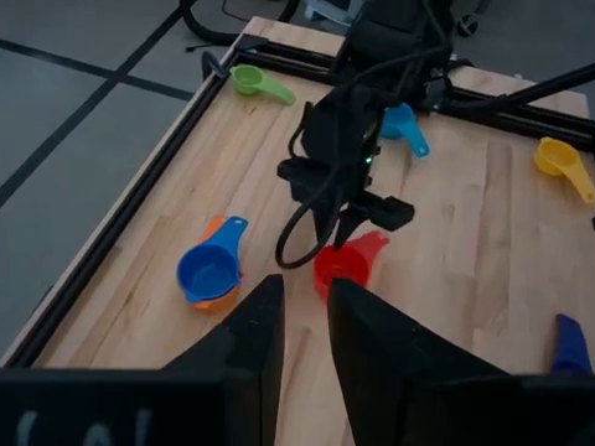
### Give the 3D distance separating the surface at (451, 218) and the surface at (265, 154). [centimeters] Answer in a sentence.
The real-world distance between the surface at (451, 218) and the surface at (265, 154) is approximately 33.3 centimeters.

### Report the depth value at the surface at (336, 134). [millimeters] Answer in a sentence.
From the lens, the surface at (336, 134) is about 418 millimeters away.

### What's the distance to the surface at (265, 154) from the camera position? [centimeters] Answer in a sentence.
In this image, the depth of the surface at (265, 154) is roughly 71.6 centimeters.

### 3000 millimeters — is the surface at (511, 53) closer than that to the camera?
Yes

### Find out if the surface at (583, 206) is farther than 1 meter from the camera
No

